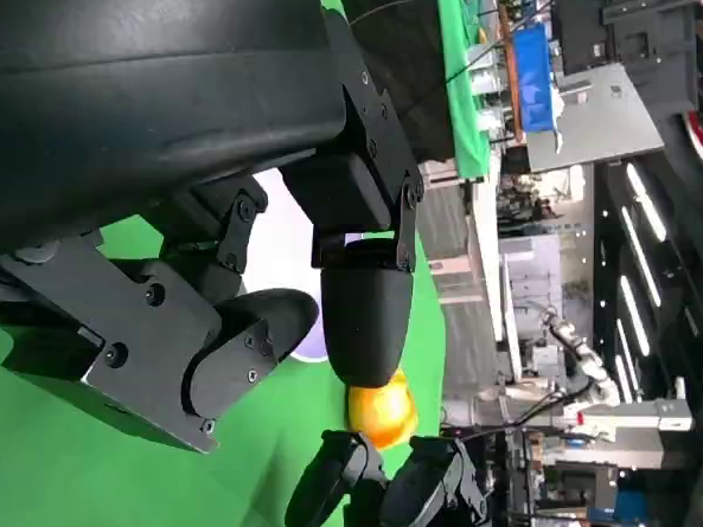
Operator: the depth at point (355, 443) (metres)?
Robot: 0.2
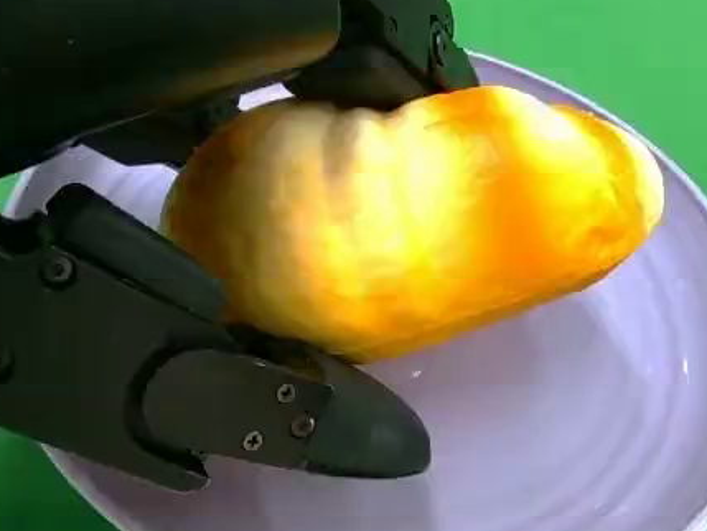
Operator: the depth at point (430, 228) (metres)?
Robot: 0.1
